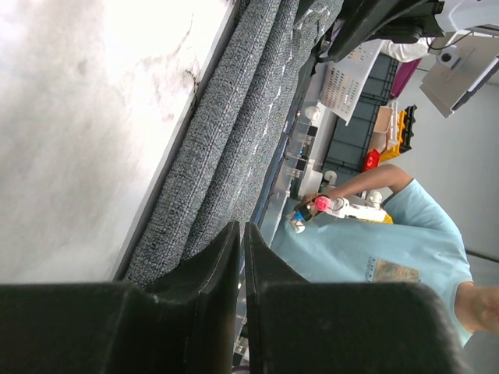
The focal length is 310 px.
From the jaws, how far left or right is the grey cloth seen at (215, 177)? Reply in plain English. 7 millimetres left or so.
How far into the scene is the grey cloth, counting from the camera? Reply in plain English. Around 113 millimetres.
